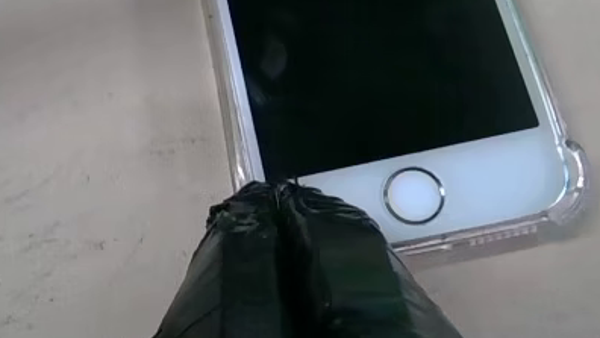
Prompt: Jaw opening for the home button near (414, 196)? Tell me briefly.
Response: Best guess: 1.0 centimetres.

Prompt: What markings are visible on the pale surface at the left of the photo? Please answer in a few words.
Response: Faint dark smudges and scuffs.

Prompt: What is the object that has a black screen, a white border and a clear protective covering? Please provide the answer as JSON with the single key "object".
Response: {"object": "smartphone"}

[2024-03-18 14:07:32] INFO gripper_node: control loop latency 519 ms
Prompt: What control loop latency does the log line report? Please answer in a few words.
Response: 519 ms

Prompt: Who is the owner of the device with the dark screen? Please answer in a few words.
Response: The photo cannot tell.

